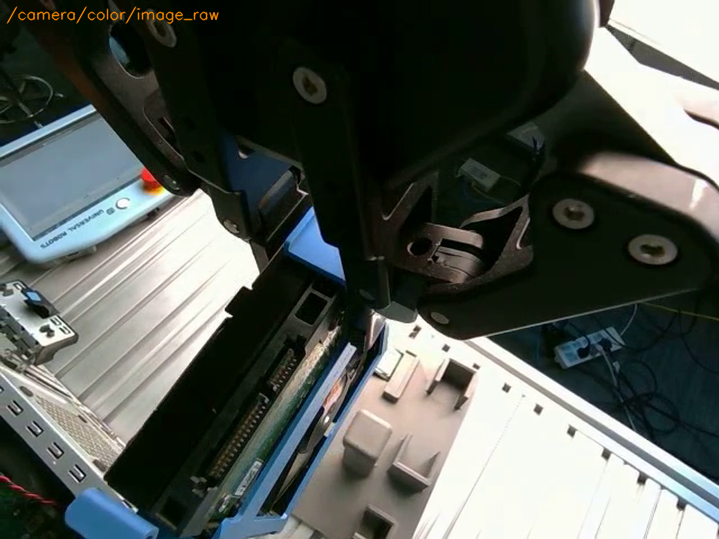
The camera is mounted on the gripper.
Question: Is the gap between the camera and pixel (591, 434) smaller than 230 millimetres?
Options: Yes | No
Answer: No

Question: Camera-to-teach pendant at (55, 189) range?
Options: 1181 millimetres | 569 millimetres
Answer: 569 millimetres

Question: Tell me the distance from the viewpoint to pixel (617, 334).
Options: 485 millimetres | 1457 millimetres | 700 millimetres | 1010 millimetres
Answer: 1457 millimetres

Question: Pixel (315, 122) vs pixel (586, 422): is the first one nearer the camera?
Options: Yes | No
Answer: Yes

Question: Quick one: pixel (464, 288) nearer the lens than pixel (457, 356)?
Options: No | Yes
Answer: Yes

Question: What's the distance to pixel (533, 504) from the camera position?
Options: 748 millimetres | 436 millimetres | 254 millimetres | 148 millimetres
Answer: 436 millimetres

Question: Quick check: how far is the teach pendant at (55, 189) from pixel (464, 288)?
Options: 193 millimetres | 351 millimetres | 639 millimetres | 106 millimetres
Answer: 639 millimetres

